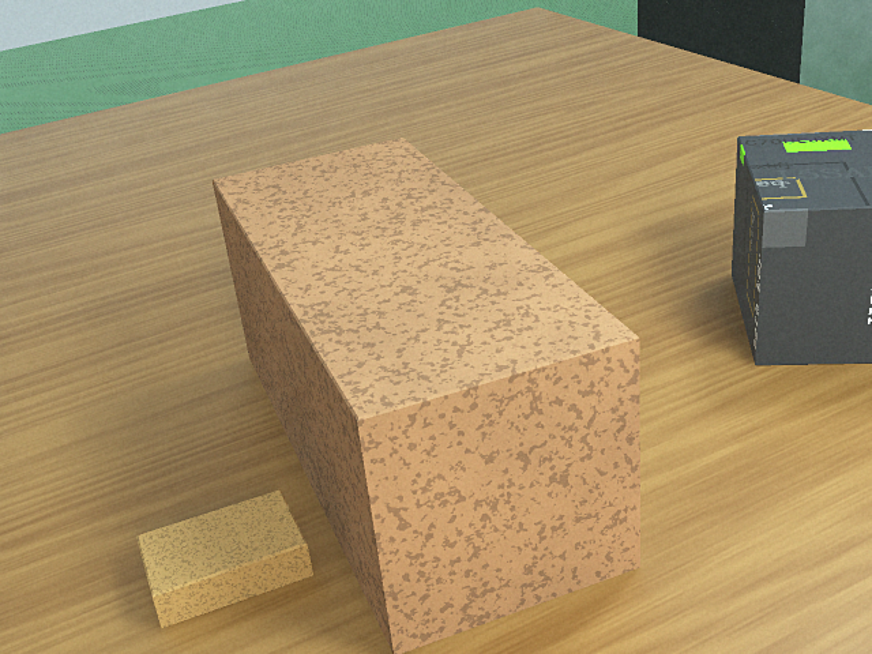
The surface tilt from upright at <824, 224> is 0 degrees.
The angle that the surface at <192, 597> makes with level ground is 90 degrees.
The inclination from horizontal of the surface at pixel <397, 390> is 0 degrees.
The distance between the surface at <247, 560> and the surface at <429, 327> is 12 cm.
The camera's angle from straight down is 61 degrees.
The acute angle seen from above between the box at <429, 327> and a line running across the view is 69 degrees.
